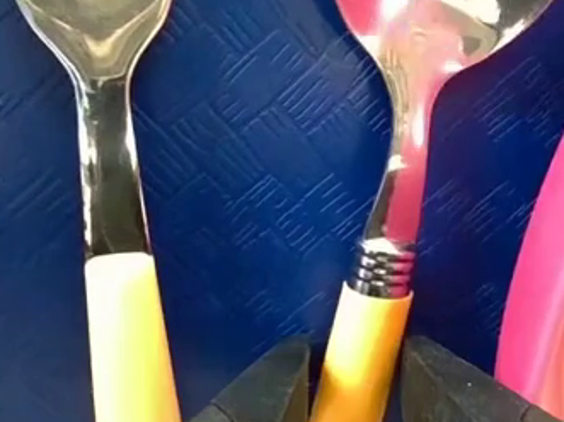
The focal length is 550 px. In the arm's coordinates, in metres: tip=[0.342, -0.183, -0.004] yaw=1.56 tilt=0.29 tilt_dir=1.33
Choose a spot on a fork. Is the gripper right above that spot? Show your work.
Fork: pixel (109, 210)
Going straight down, the gripper lands at: (360, 361)
Error right in the picture ≈ -0.042 m
Error up in the picture ≈ 0.035 m
Picture right, in the arm's axes = (cos(yaw), sin(yaw)) = (cos(1.56), sin(1.56)) = (0.011, 1.000)
Picture up, in the arm's axes = (-sin(yaw), cos(yaw)) = (-1.000, 0.011)
Move = error right · picture right + error up · picture up = -0.042 · (0.011, 1.000) + 0.035 · (-1.000, 0.011) = (-0.035, -0.042) m
New position = tip + move = (0.342, -0.183) + (-0.035, -0.042) = (0.307, -0.225) m
Distance to move = √((-0.035)² + (-0.042)²) = 0.055 m
Lined up (within 0.02 m)? 0.055 ≥ 0.02, so no
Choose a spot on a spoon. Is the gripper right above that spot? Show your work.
Spoon: pixel (442, 4)
Going straight down, the gripper lands at: (360, 361)
Error right in the picture ≈ 0.012 m
Error up in the picture ≈ 0.064 m
Picture right, in the arm's axes = (cos(yaw), sin(yaw)) = (cos(1.56), sin(1.56)) = (0.011, 1.000)
Picture up, in the arm's axes = (-sin(yaw), cos(yaw)) = (-1.000, 0.011)
Move = error right · picture right + error up · picture up = 0.012 · (0.011, 1.000) + 0.064 · (-1.000, 0.011) = (-0.064, 0.013) m
New position = tip + move = (0.342, -0.183) + (-0.064, 0.013) = (0.278, -0.170) m
Distance to move = √((-0.064)² + 0.013²) = 0.065 m
Lined up (within 0.02 m)? 0.065 ≥ 0.02, so no
